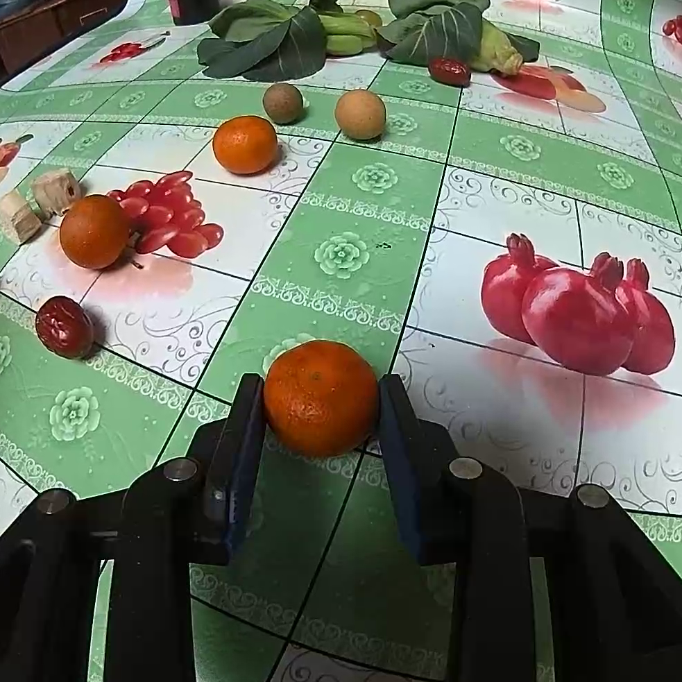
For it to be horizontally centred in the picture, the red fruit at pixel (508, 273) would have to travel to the left.
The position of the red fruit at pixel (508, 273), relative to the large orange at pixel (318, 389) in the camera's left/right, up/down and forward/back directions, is 2.9 in right, 1.2 in up and 1.9 in forward.
